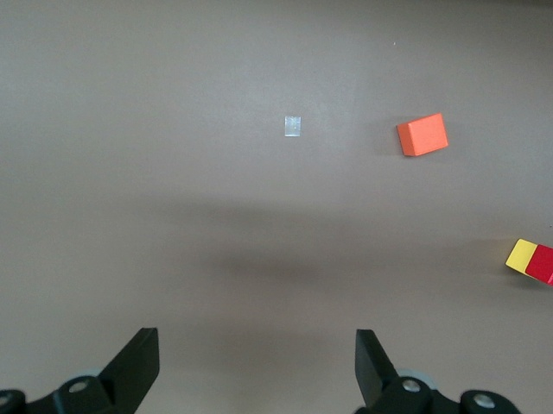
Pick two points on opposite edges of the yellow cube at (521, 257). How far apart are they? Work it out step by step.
Real size ≈ 5.0 cm
Opposite edges: (516, 270), (529, 242)
Apparent size = √((529 − 516)² + (270 − 242)²) = 31 px
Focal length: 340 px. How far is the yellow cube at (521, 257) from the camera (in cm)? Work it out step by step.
Distance from the camera = focal length × real size / apparent size = 340 × 5.0 / 31 = 54.8 cm
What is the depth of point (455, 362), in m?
0.592
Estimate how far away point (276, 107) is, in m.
0.518
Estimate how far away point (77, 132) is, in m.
0.525
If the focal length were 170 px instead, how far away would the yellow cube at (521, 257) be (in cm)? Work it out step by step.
Distance from the camera = focal length × real size / apparent size = 170 × 5.0 / 31 = 27.4 cm
